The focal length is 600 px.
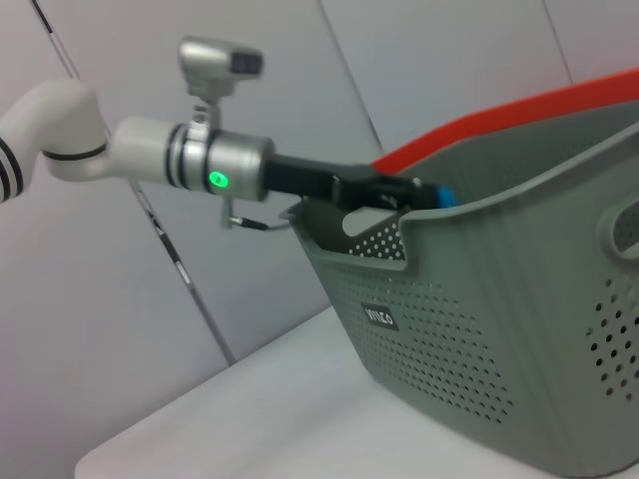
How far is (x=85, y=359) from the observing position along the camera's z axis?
2.730 feet

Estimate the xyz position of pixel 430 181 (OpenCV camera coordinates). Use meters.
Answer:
(0.121, -0.069, 0.695)

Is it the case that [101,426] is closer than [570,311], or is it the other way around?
[570,311]

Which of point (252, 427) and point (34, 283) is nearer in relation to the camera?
point (252, 427)

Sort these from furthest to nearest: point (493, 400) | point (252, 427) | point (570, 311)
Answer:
point (252, 427) > point (493, 400) > point (570, 311)

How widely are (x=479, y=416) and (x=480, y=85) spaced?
0.409 meters

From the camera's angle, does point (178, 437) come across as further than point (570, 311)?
Yes

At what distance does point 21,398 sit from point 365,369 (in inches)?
18.72

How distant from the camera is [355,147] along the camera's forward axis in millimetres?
925

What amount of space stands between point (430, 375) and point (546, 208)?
19.4cm

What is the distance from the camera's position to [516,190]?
1.025ft

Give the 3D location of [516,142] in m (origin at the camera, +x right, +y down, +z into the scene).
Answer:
(0.198, -0.102, 0.631)

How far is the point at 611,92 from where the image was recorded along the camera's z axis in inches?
20.08

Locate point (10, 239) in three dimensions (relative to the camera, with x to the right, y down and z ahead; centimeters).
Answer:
(-40.7, -0.1, 78.8)

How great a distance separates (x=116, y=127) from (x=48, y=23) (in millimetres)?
148

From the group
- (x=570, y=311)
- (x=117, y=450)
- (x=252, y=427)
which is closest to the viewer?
(x=570, y=311)

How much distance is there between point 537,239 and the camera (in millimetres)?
321

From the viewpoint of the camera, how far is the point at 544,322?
335 millimetres

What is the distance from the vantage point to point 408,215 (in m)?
0.361

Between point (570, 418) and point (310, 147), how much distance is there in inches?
24.42

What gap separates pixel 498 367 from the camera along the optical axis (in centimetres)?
37.1

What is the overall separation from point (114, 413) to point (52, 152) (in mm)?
475

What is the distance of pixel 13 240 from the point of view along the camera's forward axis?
0.789 metres
